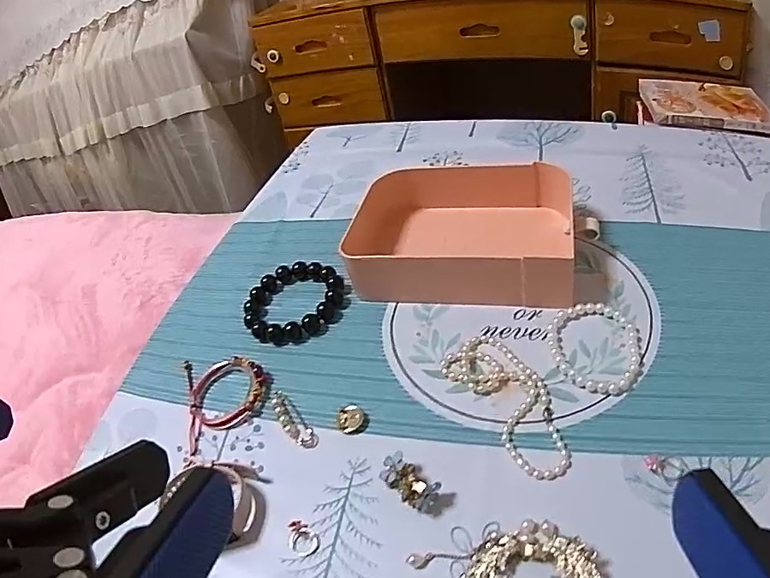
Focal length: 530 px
### If the robot turns its camera a little to the right, does the pink cloth near [34, 310] move toward the middle of the view? Answer in JSON.
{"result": "no"}

### If a crop mistakenly cut the part of the pink cloth near [34, 310] out of the photo, which half was kept, left or right? Answer in JSON.
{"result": "right"}

